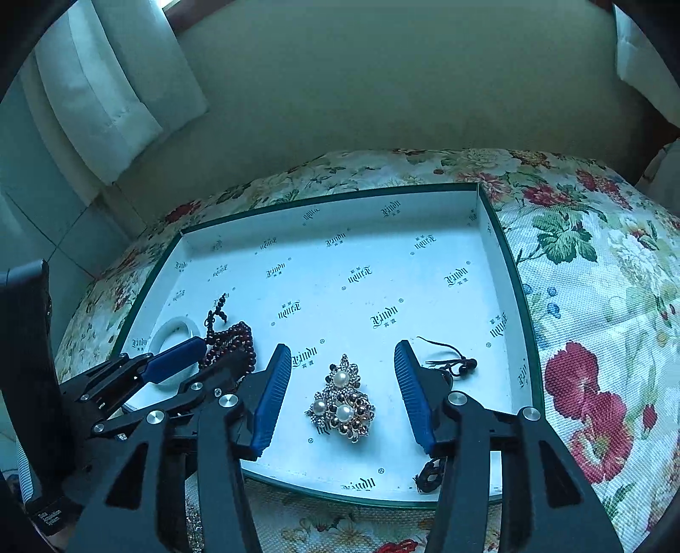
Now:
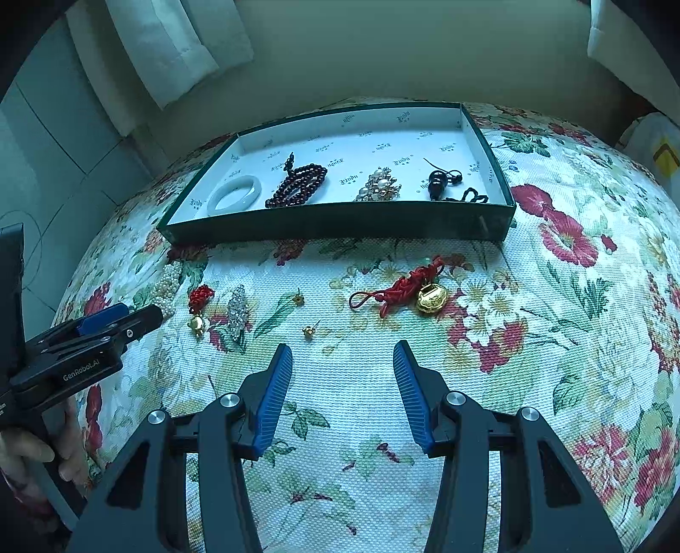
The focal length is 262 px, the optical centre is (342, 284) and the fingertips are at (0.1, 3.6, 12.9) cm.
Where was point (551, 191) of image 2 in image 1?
[600, 347]
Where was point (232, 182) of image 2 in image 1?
[170, 321]
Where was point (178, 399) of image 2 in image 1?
out of view
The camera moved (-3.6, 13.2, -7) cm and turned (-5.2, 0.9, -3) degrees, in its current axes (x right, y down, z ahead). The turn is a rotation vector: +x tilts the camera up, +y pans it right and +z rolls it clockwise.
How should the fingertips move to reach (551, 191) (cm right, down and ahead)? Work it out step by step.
In image 1: (600, 347)
Lens distortion: too large to triangulate
Estimated depth ≈ 18.2 cm
Right of the camera ≈ 20.5 cm
Down from the camera ≈ -9.2 cm
From the fingertips = (right, down, depth) - fingertips = (20.5, -9.2, 18.2) - (0.1, 3.6, 12.9) = (20.4, -12.8, 5.3) cm
Between the fingers? no
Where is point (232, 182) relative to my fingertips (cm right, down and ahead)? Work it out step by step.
In image 1: (170, 321)
Lens distortion: too large to triangulate
Estimated depth ≈ 28.1 cm
Right of the camera ≈ -13.5 cm
Down from the camera ≈ -12.5 cm
From the fingertips = (right, down, depth) - fingertips = (-13.5, -12.5, 28.1) - (0.1, 3.6, 12.9) = (-13.6, -16.1, 15.2) cm
Between the fingers? no
